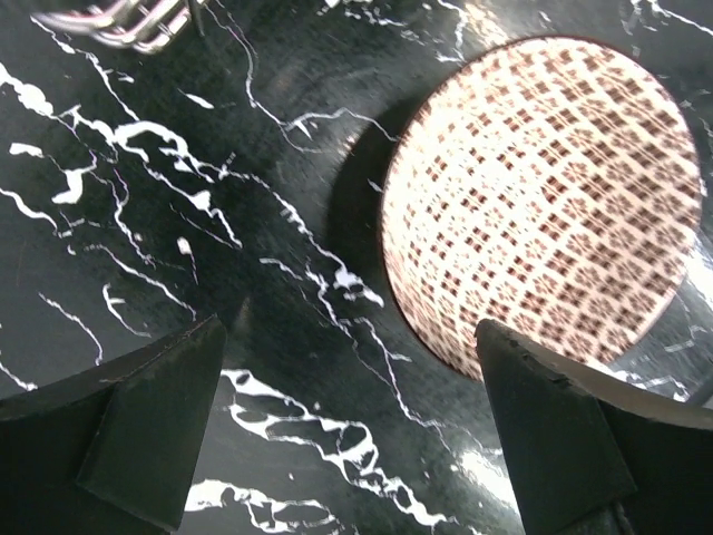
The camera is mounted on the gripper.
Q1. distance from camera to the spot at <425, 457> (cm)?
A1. The range from the camera to the spot at <425, 457> is 22.5 cm.

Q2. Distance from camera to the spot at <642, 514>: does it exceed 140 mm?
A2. nope

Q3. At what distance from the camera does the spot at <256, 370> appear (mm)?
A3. The spot at <256, 370> lies at roughly 201 mm from the camera.

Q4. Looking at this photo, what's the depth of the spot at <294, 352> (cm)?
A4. The depth of the spot at <294, 352> is 20.2 cm.

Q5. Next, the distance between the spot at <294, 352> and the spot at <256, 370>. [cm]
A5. From the spot at <294, 352> to the spot at <256, 370> it is 1.9 cm.

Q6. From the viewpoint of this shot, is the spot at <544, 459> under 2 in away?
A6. nope

